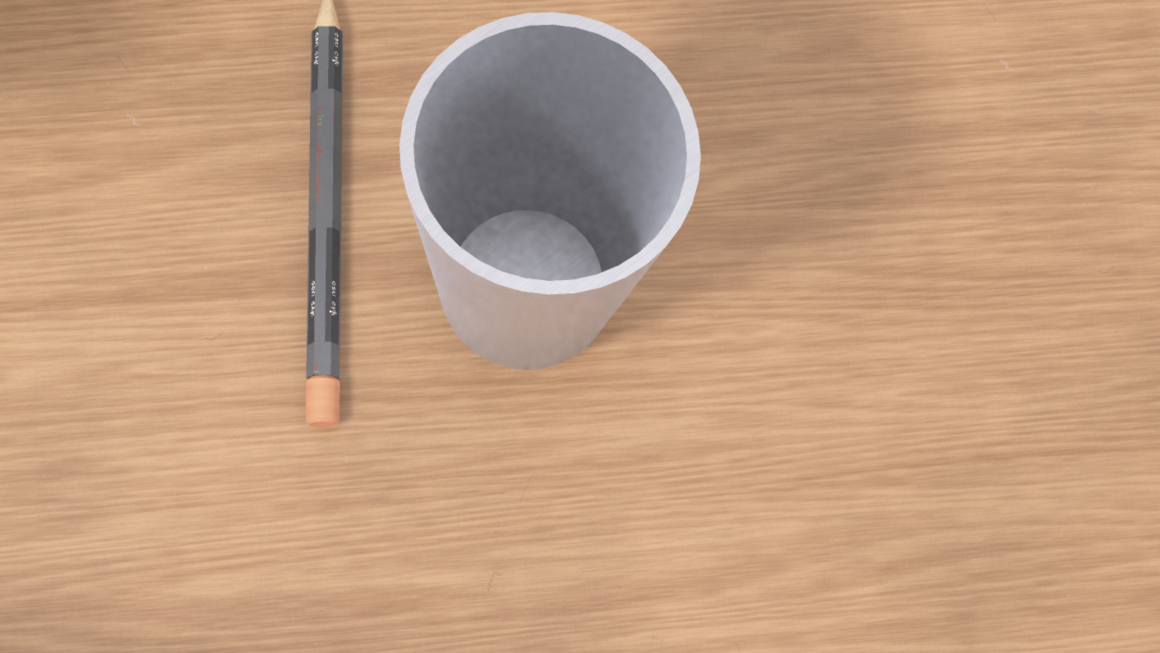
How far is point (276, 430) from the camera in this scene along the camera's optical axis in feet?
1.653

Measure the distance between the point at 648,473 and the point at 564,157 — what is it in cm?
8.5

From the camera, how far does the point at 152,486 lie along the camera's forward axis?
1.631 feet

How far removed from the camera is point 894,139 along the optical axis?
54.0cm

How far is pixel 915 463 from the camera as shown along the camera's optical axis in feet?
1.689

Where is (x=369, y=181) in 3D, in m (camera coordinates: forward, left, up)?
(0.525, 0.056, 0.039)

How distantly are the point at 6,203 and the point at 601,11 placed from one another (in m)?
0.168

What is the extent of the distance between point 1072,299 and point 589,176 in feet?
0.458

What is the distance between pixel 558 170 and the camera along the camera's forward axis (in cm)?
49.8

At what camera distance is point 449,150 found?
0.464m

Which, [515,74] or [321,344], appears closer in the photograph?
[515,74]

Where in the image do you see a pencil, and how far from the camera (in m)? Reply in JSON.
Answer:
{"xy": [325, 221], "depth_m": 0.512}

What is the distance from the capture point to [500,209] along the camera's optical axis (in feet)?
1.698

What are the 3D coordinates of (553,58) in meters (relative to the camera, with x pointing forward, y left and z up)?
(0.448, 0.006, 0.061)

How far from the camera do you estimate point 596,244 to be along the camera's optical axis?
1.695 ft

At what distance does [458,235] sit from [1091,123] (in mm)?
180

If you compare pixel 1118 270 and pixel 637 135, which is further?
pixel 1118 270

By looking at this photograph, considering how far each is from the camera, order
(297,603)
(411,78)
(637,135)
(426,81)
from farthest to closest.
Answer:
(411,78), (297,603), (637,135), (426,81)
